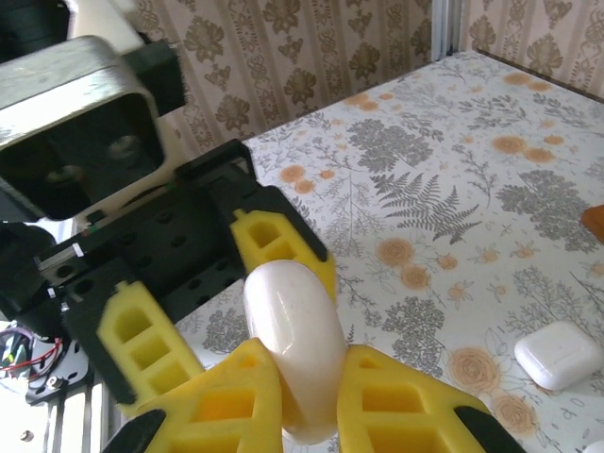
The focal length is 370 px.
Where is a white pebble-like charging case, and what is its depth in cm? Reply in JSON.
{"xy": [293, 334], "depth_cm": 8.3}
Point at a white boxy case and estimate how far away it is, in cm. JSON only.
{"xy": [559, 354], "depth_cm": 29.0}
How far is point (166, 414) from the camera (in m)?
0.062
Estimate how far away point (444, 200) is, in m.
0.457
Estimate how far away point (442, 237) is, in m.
0.419
